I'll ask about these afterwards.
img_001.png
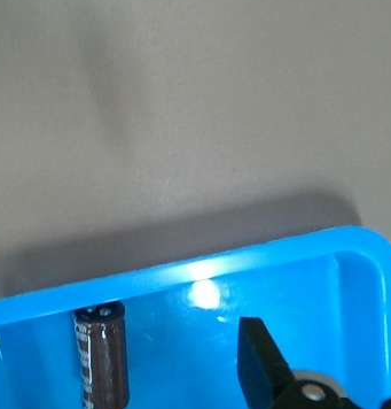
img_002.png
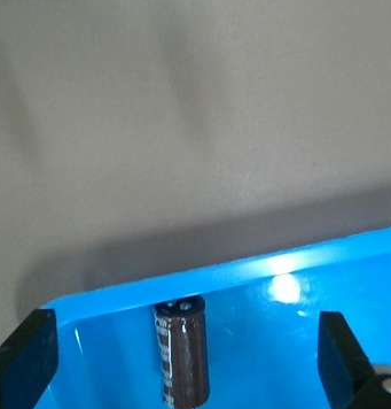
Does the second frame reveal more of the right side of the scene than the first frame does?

no

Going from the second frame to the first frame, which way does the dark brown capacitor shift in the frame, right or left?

left

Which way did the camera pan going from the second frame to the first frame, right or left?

right

